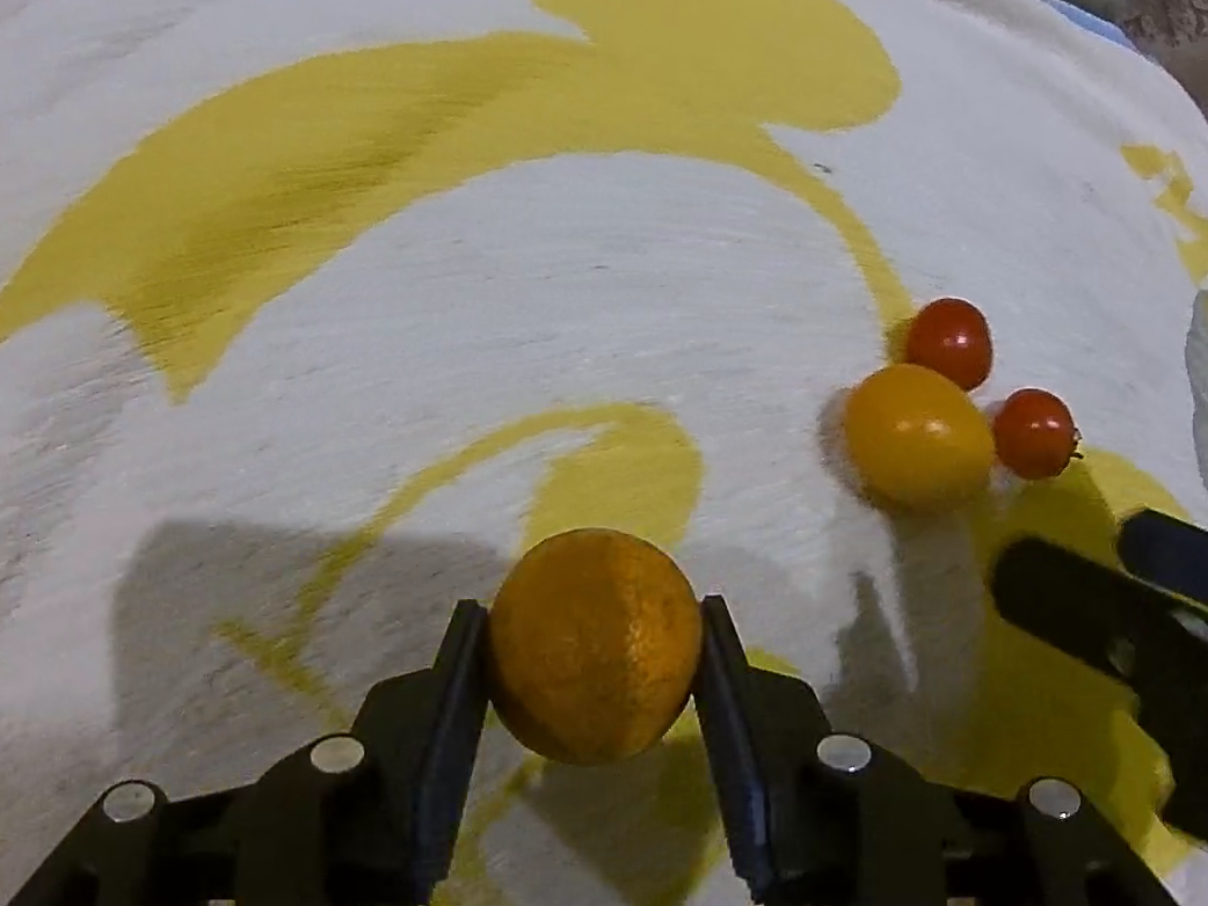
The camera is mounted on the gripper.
Input: Can I get the width of the orange located at [594, 626]? Say it as you would aloud.
Output: three centimetres
Input: In terms of depth, which comes first from the camera: the oval fruit located at [947, 338] or the orange located at [594, 626]?
Output: the orange
